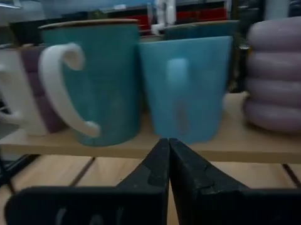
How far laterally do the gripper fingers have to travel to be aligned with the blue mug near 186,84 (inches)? Right by 0.7in
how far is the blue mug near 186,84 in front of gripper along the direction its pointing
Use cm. Approximately 7.2cm
